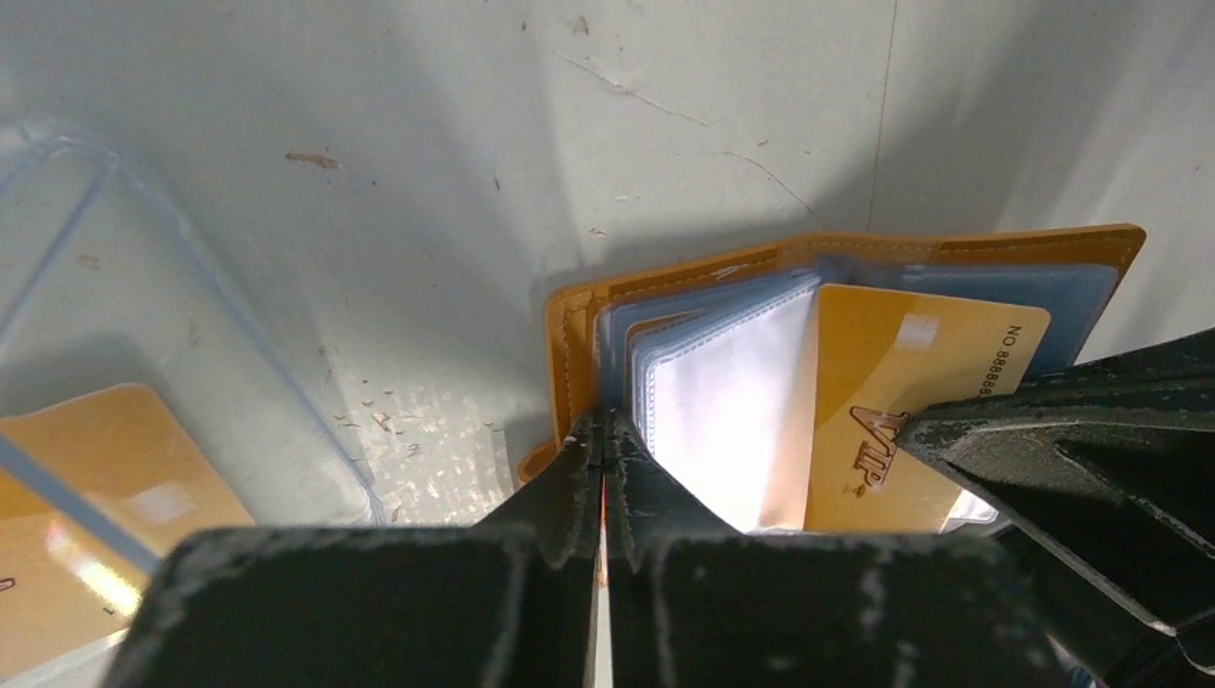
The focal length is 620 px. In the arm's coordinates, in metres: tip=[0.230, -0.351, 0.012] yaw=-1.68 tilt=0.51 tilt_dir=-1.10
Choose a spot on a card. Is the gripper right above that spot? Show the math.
Card: pixel (917, 350)
Going straight down, the gripper lands at: (595, 409)
Gap right in the image ≈ 0.075 m
Gap up in the image ≈ 0.011 m
Image right, in the arm's axes = (cos(yaw), sin(yaw)) = (cos(-1.68), sin(-1.68)) = (-0.109, -0.994)
Image up, in the arm's axes = (-sin(yaw), cos(yaw)) = (0.994, -0.109)
Move = gap right * image right + gap up * image up = 0.075 * (-0.109, -0.994) + 0.011 * (0.994, -0.109) = (0.003, -0.076) m
Goal = tip + move = (0.230, -0.351) + (0.003, -0.076) = (0.233, -0.427) m
Length of the move = sqrt(0.003^2 + (-0.076)^2) = 0.076 m
Lined up (within 0.02 m)? 0.076 >= 0.02, so no
